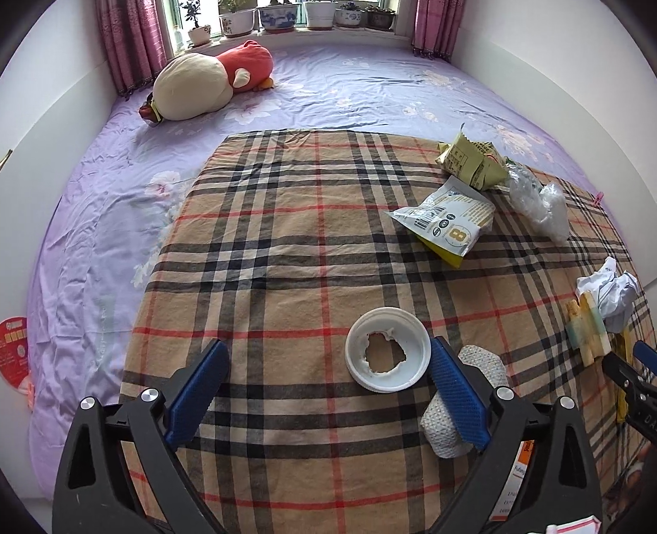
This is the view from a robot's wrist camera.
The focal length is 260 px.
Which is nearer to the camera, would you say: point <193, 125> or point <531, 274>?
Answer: point <531, 274>
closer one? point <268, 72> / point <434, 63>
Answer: point <268, 72>
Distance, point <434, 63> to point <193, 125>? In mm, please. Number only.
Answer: 1468
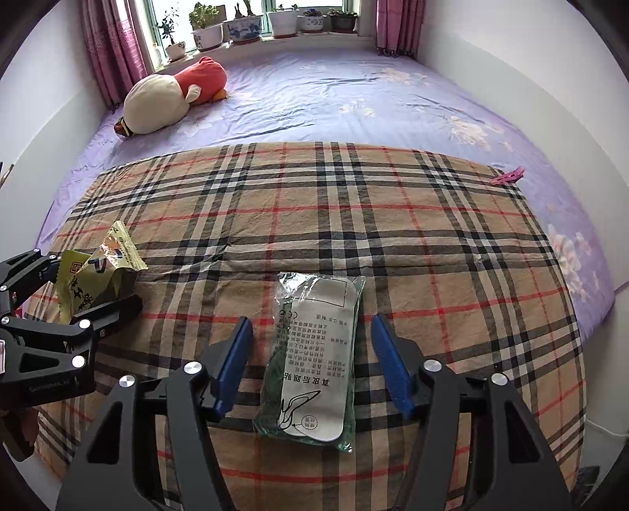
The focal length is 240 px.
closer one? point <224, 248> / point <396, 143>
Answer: point <224, 248>
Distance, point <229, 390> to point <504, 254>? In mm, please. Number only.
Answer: 202
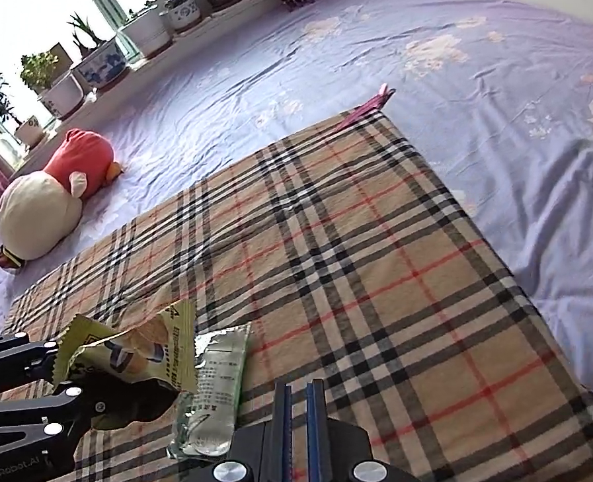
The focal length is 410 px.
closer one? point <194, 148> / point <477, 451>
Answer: point <477, 451>
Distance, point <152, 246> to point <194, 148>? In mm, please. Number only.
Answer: 797
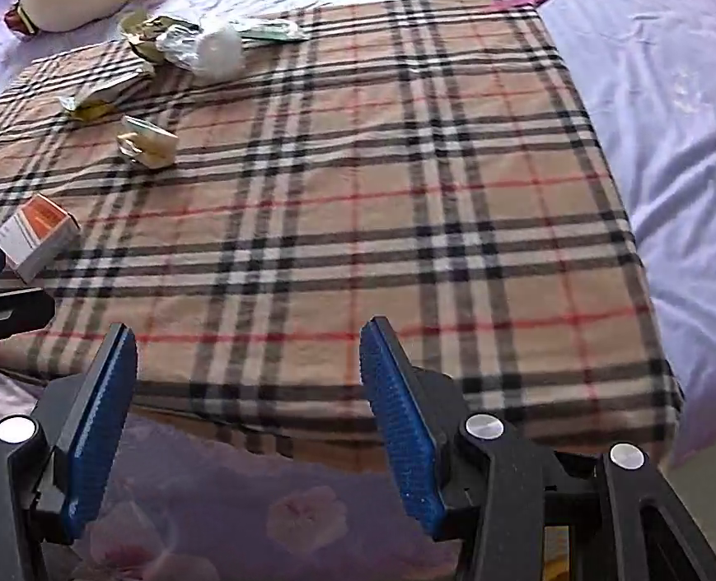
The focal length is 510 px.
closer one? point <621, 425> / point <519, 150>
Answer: point <621, 425>
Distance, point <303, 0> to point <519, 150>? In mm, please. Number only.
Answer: 840
